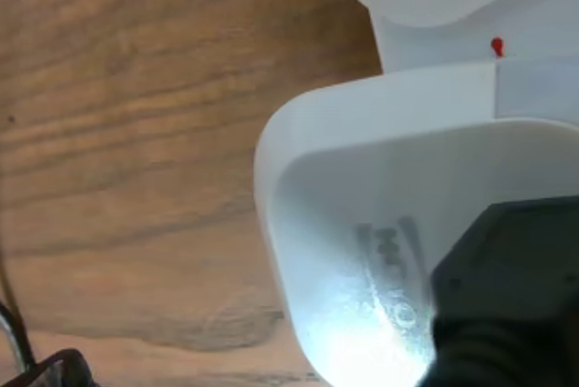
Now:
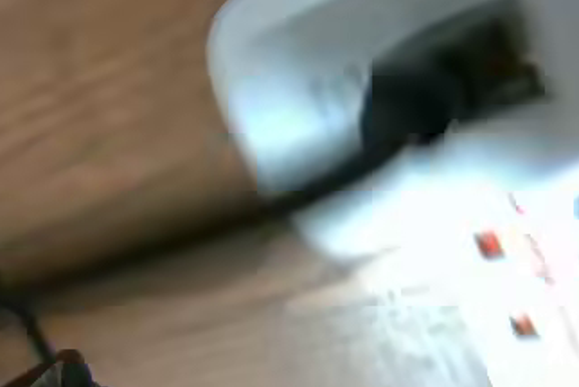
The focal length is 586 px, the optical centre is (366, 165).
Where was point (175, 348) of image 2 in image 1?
out of view
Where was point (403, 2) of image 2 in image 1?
[487, 164]
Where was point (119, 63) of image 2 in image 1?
[170, 102]
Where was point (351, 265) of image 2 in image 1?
hidden
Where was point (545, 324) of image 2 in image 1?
out of view
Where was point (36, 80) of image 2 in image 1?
[86, 98]
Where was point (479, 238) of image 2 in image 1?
out of view
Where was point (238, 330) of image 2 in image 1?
out of view
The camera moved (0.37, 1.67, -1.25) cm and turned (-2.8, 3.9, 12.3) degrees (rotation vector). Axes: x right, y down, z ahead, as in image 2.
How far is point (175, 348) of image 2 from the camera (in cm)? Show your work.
Match in image 1: out of view, so can't triangulate
Depth ≈ 19.8 cm
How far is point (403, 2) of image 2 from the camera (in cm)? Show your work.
Match in image 1: (487, 164)
Lens distortion: small
Corrected for the turn = (487, 164) rotated by (2.8, -3.9, -12.3) degrees = (440, 114)
Disparity in y = 114 − 2 = 112 px
Pixels from centre = 114 − 165 = -51 px
Depth = (focal length × move down − pixels from centre × move ahead) / disparity = (586 × 1.67 − (-51) × (-1.25)) / 112 = (978.62 − 63.75) / 112 = 914.87 / 112 = 8.2 cm
